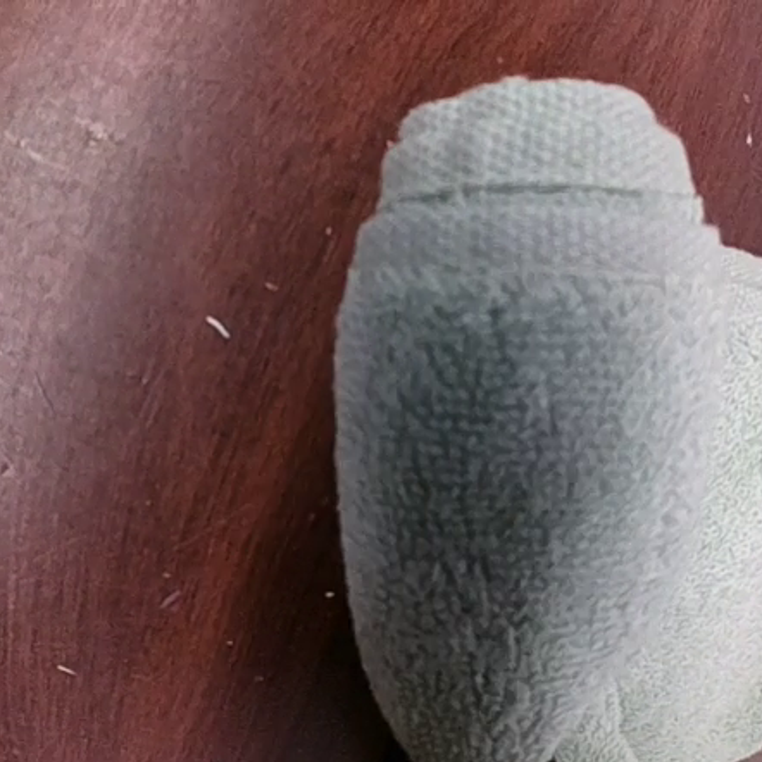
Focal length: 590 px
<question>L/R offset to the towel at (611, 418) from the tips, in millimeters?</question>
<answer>That's 14 millimeters to the right.</answer>
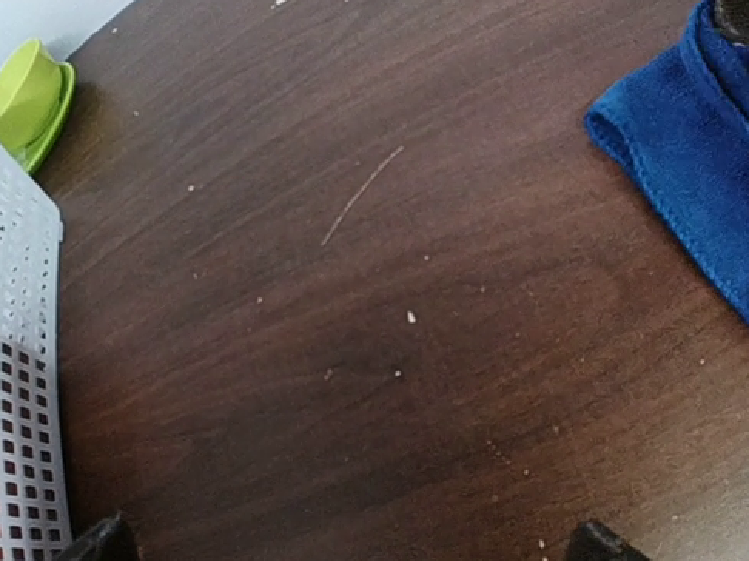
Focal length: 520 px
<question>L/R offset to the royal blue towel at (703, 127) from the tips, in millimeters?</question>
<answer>That's 131 millimeters to the right.</answer>
